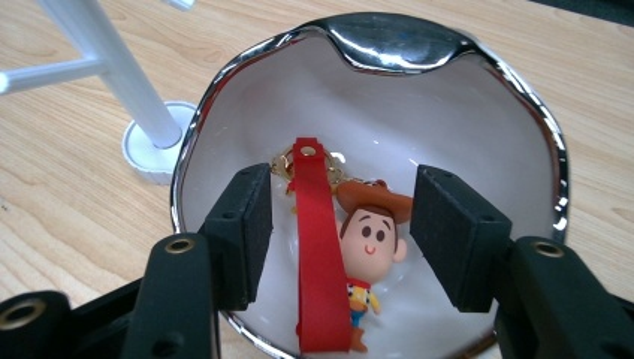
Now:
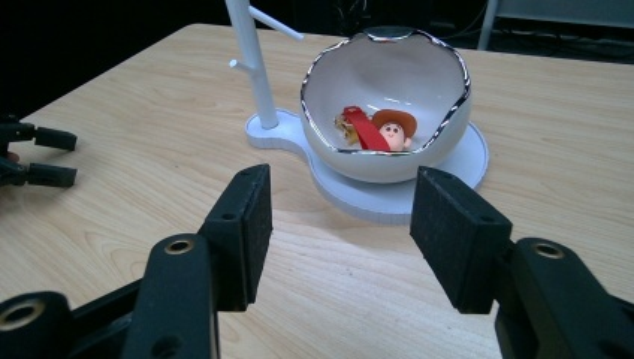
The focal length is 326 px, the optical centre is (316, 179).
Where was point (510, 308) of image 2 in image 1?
on the gripper
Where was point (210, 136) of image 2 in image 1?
[70, 143]
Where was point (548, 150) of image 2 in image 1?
[621, 236]
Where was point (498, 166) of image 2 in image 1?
hidden
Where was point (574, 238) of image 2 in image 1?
out of view
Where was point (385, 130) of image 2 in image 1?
[358, 235]
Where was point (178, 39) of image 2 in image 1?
out of view
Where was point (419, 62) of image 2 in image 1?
[446, 87]
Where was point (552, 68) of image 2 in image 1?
out of view
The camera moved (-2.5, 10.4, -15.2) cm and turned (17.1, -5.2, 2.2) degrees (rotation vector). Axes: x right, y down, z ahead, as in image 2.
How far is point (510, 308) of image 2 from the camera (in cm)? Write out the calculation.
Match in image 1: it moves with the camera, so can't triangulate
Depth ≈ 6.9 cm
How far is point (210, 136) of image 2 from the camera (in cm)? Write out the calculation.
Match in image 1: (70, 143)
Lens distortion: small
Corrected for the turn = (70, 143) rotated by (-17.1, 5.2, -2.2) degrees = (111, 249)
Parallax in y = 249 − 136 = 113 px
Pixels from centre = 249 − 179 = 70 px
Depth = (focal length × move down − pixels from centre × move ahead) / parallax = (326 × 10.4 − 70 × (-15.2)) / 113 = (3390.4 − (-1064)) / 113 = 4454.4 / 113 = 39.4 cm
